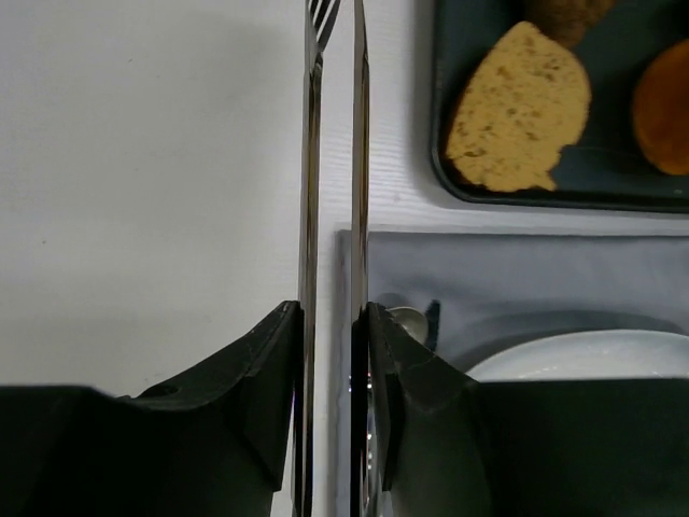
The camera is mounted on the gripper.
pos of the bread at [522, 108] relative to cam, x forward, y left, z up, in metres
(0.294, -0.123, 0.110)
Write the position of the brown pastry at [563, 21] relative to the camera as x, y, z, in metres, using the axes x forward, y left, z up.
(0.297, -0.154, 0.174)
